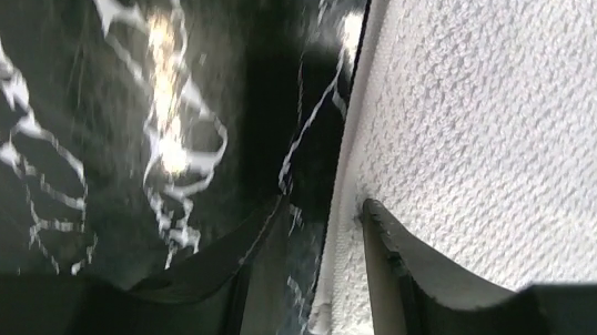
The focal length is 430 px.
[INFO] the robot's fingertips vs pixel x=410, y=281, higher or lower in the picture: higher
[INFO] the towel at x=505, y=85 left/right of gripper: right
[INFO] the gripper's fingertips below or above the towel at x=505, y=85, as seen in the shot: below
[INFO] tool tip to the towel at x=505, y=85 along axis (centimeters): 2.8
